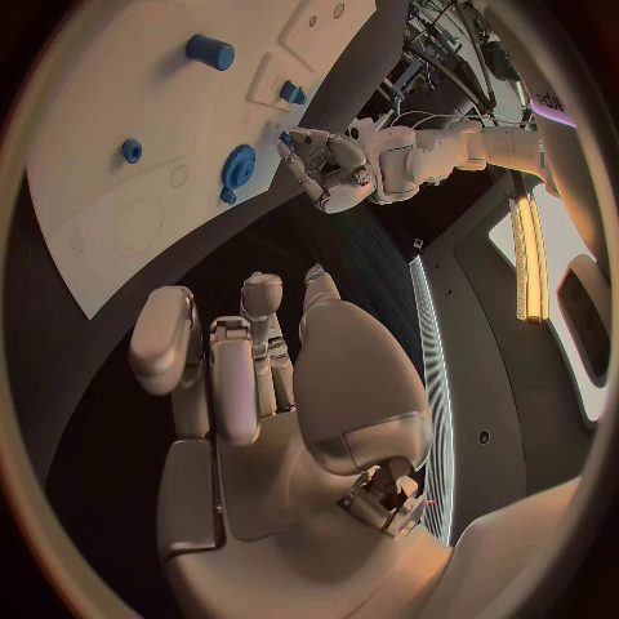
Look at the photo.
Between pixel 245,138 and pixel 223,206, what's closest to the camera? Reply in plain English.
Going with pixel 245,138.

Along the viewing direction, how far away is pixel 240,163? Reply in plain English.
Around 0.206 meters.

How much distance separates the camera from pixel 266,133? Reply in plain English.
The camera is 0.221 meters from pixel 266,133.

